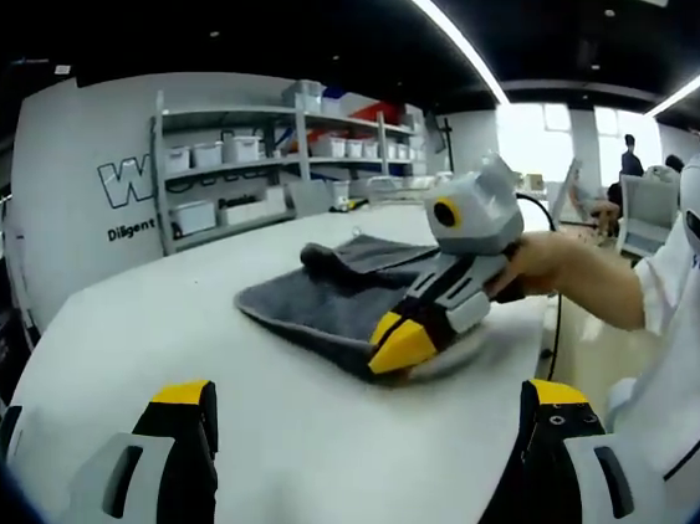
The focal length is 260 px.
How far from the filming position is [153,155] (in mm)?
1827

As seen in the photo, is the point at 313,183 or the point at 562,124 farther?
the point at 562,124

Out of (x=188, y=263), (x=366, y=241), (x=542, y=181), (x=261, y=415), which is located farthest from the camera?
(x=542, y=181)

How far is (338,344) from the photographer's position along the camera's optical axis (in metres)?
0.231

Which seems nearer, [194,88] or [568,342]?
[568,342]

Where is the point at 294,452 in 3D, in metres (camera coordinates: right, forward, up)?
(-0.038, 0.134, -0.121)

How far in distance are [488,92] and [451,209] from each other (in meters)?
6.083

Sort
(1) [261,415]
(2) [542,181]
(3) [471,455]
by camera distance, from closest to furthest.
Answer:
(3) [471,455], (1) [261,415], (2) [542,181]

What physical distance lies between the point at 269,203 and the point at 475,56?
3.118 metres

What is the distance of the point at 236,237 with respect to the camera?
1087 mm

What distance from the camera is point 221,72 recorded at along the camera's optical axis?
2236 millimetres

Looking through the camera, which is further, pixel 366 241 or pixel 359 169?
pixel 359 169

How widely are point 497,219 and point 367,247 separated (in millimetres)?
383

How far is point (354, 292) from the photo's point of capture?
0.356 meters

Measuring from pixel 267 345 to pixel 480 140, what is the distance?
6.252m

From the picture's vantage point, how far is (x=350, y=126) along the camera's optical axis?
3.349 m

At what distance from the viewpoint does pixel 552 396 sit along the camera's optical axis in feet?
0.235

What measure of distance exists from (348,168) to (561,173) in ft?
14.432

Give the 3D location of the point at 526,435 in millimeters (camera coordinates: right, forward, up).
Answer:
(62, 63, -62)

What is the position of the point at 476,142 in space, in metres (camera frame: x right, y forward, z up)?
(2.811, 5.020, 2.744)

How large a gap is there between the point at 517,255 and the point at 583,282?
0.084m

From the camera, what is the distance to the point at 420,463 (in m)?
0.116

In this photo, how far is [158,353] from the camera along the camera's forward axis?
25.0 cm
